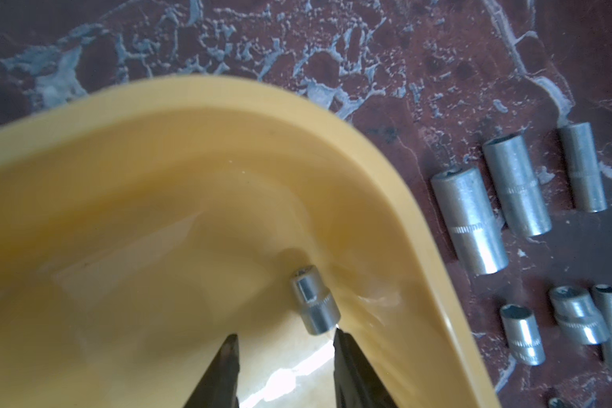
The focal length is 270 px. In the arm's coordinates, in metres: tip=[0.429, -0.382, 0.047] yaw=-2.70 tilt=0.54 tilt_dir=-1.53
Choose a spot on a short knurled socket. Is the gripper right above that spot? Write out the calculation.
Short knurled socket: pixel (519, 319)
Spot straight below the gripper: (278, 321)
Gap right in the image: about 0.122 m
Gap up in the image: about -0.008 m
Image right, in the arm's axes = (cos(yaw), sin(yaw)) = (cos(-2.70), sin(-2.70)) = (-0.904, -0.427)
Image up, in the arm's axes = (-sin(yaw), cos(yaw)) = (0.427, -0.904)
Move = gap right * image right + gap up * image up = 0.122 * (-0.904, -0.427) + (-0.008) * (0.427, -0.904) = (-0.114, -0.045) m
Target = tip + move = (0.429, -0.382) + (-0.114, -0.045) = (0.315, -0.427) m
Length of the move = sqrt((-0.114)^2 + (-0.045)^2) = 0.123 m
Lined up (within 0.02 m)? 0.123 >= 0.02, so no
